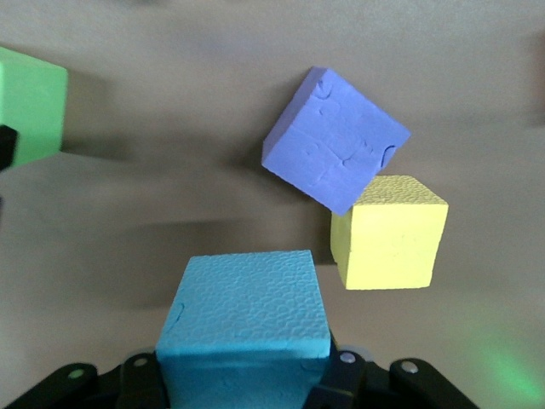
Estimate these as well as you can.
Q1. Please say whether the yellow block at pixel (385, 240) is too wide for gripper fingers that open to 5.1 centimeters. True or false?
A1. true

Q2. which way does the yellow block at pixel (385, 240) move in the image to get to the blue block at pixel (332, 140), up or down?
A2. up

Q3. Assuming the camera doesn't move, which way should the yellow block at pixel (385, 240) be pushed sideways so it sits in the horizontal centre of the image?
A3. left

